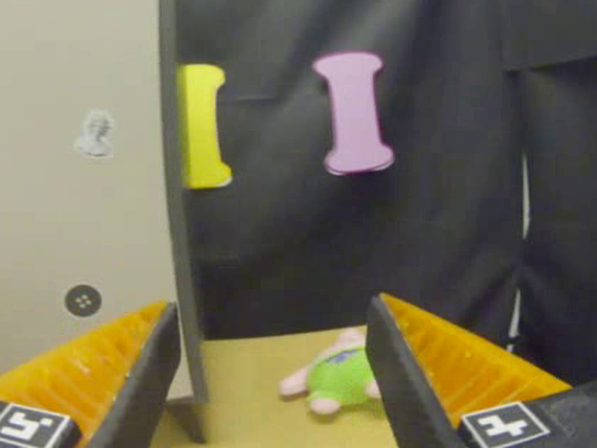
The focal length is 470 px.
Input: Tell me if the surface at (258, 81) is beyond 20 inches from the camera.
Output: yes
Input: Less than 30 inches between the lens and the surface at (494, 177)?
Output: no
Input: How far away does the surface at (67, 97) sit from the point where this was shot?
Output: approximately 16.1 inches
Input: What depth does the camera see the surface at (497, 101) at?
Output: approximately 40.6 inches
